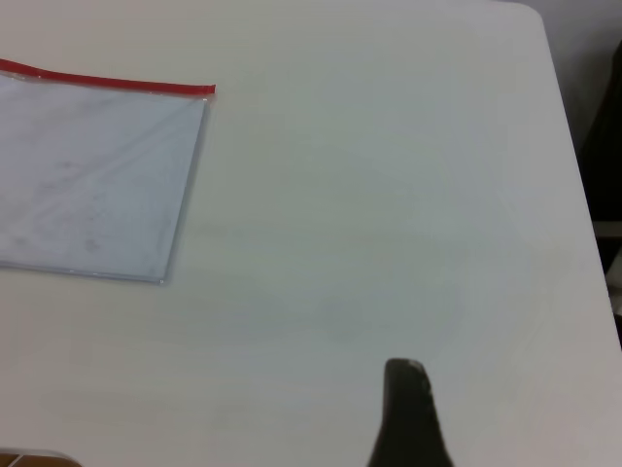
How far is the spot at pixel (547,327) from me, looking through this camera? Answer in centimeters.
roughly 50.8 centimetres
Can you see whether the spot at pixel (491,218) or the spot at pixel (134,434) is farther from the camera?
the spot at pixel (491,218)
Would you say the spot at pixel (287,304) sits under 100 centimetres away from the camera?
yes
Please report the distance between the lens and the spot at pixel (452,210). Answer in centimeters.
roughly 56.6 centimetres
